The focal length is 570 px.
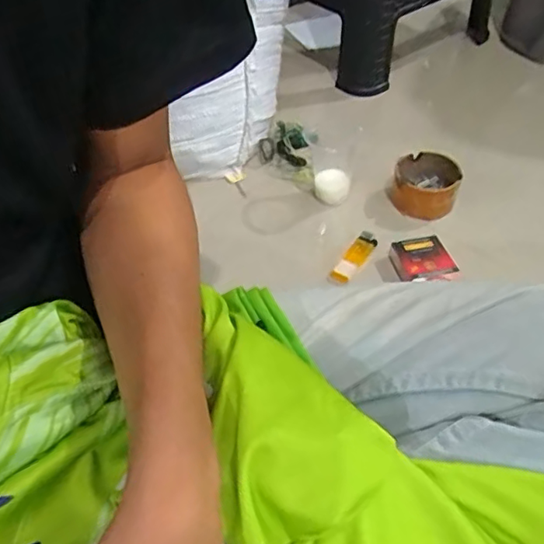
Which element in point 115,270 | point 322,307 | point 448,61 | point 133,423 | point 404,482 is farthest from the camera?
point 448,61

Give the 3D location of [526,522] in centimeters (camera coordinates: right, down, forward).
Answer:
(14.1, 13.9, 31.8)

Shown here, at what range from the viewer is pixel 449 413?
0.339 metres

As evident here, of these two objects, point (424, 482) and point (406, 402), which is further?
point (406, 402)

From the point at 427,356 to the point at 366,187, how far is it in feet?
1.386

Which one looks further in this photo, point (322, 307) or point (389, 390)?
point (322, 307)

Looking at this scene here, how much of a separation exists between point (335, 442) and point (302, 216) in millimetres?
476

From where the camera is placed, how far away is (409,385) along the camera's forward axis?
349 millimetres

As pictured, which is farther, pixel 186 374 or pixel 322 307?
pixel 322 307

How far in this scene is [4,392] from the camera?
0.964 feet

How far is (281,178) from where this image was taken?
0.775 meters

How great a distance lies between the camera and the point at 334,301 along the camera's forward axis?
412 mm

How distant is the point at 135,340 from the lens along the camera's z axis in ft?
0.997

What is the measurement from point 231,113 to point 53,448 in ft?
1.793

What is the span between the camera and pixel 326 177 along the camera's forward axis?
724 mm

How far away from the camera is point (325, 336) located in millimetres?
386

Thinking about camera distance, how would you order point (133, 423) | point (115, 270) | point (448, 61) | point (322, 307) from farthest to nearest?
1. point (448, 61)
2. point (322, 307)
3. point (115, 270)
4. point (133, 423)

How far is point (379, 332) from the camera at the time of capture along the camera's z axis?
1.229 feet

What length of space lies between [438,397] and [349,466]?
87mm

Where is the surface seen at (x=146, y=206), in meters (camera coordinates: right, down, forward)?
(-0.076, -0.040, 0.348)

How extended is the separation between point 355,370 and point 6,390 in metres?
0.203

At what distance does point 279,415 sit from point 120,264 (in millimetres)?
125

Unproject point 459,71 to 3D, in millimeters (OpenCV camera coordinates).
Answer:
(362, -386, 1106)
